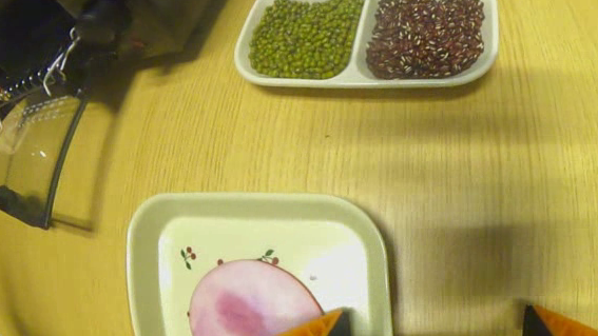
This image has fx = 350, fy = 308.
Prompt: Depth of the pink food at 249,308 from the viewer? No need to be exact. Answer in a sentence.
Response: Along the camera's viewing axis, the pink food at 249,308 is 16 centimeters out.

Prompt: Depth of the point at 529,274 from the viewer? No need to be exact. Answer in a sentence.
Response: Along the camera's viewing axis, the point at 529,274 is 12 centimeters out.

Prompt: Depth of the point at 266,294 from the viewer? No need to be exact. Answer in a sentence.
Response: Along the camera's viewing axis, the point at 266,294 is 16 centimeters out.

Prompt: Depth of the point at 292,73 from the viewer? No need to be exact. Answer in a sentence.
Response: Along the camera's viewing axis, the point at 292,73 is 19 centimeters out.

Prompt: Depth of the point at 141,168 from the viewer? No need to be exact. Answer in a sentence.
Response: Along the camera's viewing axis, the point at 141,168 is 22 centimeters out.

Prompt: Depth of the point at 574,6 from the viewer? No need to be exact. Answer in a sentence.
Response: Along the camera's viewing axis, the point at 574,6 is 16 centimeters out.

